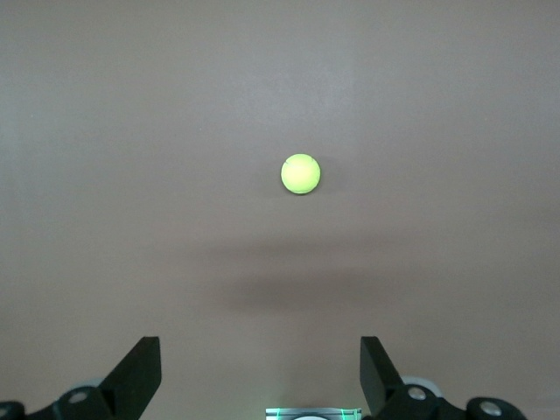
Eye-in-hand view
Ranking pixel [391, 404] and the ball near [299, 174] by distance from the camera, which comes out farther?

ball near [299, 174]

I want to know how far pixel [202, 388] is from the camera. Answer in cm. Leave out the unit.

65.7

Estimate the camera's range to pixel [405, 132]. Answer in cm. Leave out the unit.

57.4

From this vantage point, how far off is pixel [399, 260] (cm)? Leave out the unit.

60.6

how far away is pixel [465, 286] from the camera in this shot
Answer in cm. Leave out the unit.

60.9

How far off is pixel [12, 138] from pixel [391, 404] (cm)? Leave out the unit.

74.0

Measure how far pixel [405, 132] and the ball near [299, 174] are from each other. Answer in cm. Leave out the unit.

19.6

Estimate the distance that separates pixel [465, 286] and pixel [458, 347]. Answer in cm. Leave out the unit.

11.9

